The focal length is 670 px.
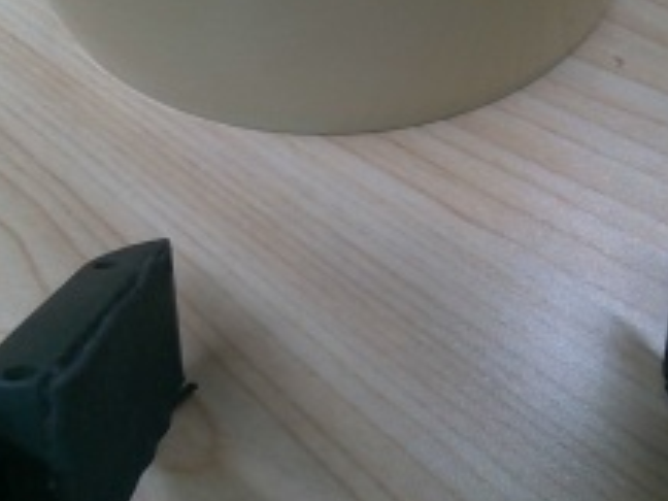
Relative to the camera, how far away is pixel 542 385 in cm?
10.3

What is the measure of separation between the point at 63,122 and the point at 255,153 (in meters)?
0.038

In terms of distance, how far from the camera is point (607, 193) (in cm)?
11.8

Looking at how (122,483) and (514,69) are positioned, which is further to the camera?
(514,69)

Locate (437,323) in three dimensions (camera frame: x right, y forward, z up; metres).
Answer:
(0.017, 0.109, -0.012)

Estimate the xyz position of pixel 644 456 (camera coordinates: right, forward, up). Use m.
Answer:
(0.046, 0.098, -0.030)

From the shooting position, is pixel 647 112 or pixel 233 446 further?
pixel 647 112

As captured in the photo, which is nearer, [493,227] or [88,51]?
[493,227]

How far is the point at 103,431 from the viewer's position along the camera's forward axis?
69 millimetres

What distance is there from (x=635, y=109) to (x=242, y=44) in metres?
0.076

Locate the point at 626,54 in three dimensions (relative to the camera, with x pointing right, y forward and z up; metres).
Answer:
(0.060, 0.133, 0.040)

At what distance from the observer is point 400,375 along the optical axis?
0.105m

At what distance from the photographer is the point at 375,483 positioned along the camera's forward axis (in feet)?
0.321

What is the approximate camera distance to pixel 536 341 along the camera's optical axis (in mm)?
106

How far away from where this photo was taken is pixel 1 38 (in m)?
0.142

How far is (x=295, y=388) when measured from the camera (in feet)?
0.344

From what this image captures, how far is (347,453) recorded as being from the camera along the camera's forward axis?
0.100 metres

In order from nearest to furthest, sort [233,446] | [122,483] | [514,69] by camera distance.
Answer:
[122,483], [233,446], [514,69]

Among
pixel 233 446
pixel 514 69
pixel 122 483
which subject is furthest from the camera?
pixel 514 69

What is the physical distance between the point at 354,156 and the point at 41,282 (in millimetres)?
58

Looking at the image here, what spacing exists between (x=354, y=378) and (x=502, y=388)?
2.3cm

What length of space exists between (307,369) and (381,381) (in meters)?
0.012
